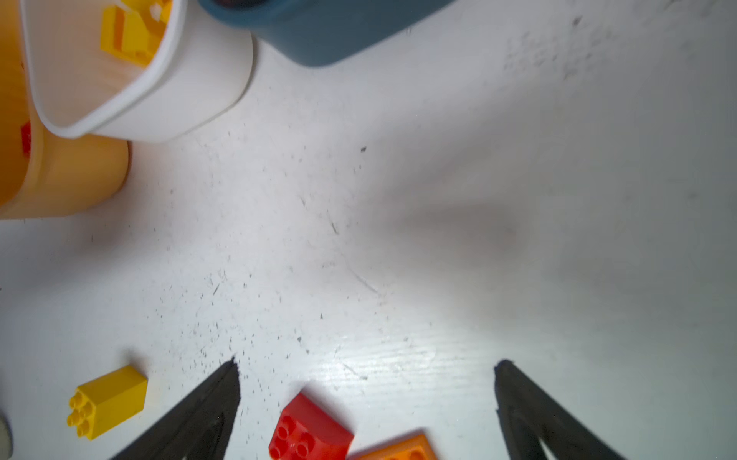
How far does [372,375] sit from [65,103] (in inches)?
11.55

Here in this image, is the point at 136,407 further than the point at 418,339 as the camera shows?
Yes

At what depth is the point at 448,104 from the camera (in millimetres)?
149

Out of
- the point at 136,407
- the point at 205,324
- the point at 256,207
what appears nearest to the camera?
the point at 256,207

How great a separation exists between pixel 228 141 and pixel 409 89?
14.8cm

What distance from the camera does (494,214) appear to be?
141 mm

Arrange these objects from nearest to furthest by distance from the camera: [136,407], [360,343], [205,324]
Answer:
[360,343] → [205,324] → [136,407]

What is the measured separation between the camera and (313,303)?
0.182 metres

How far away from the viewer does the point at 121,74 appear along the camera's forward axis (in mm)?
234

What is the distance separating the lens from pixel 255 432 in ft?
0.665

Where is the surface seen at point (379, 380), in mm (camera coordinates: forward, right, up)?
(165, 9, -91)

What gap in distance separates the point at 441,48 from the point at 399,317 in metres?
0.152

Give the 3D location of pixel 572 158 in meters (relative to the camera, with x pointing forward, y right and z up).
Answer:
(0.129, 0.103, 0.032)

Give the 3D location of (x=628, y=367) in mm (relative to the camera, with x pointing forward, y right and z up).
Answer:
(122, 124, -62)

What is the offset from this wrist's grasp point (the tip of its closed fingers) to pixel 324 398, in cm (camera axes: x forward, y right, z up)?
(8.4, -2.9, -6.0)

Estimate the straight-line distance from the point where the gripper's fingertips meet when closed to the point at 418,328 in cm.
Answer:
6.8

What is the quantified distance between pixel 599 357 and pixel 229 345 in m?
0.243

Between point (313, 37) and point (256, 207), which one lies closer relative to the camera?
point (313, 37)

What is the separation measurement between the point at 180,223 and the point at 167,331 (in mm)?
95

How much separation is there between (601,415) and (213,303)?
0.262 m

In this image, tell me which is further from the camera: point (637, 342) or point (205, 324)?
point (205, 324)

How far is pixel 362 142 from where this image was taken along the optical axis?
0.168 metres

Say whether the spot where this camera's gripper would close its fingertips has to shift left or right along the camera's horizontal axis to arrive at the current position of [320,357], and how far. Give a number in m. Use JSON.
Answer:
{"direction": "left", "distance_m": 0.033}

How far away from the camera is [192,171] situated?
0.734 ft

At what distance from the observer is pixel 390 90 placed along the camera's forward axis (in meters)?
0.161

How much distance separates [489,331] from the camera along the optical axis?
143mm

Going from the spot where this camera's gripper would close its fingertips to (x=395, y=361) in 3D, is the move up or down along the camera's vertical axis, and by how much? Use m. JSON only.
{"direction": "down", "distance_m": 0.027}
